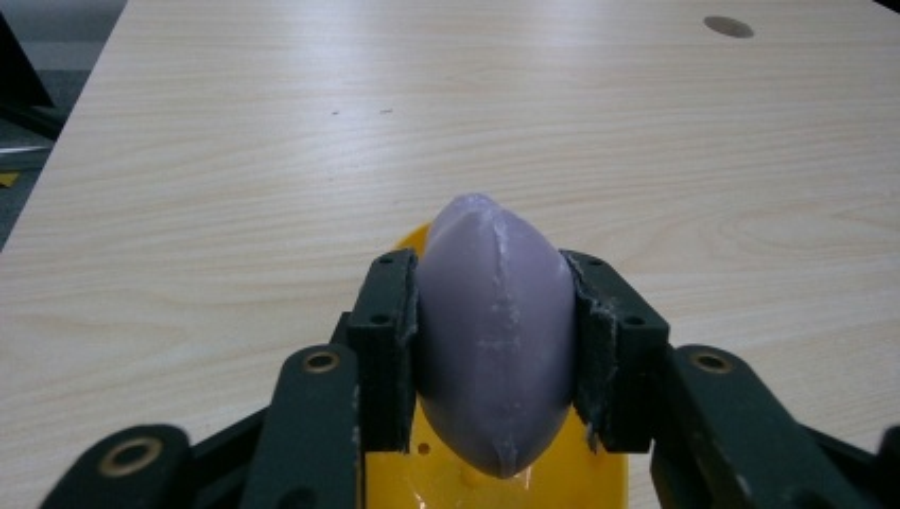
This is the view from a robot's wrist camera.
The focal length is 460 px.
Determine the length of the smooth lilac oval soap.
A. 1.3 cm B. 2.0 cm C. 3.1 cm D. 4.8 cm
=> D
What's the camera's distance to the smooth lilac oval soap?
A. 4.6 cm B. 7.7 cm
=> B
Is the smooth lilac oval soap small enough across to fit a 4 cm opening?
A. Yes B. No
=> A
